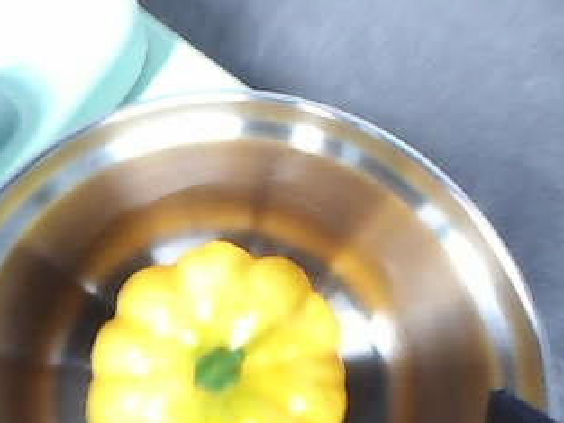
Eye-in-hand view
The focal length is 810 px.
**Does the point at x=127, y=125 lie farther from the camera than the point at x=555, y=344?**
No

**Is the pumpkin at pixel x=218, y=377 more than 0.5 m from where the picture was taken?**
No

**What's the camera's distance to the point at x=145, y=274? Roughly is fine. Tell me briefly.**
Roughly 0.23 m from the viewpoint.

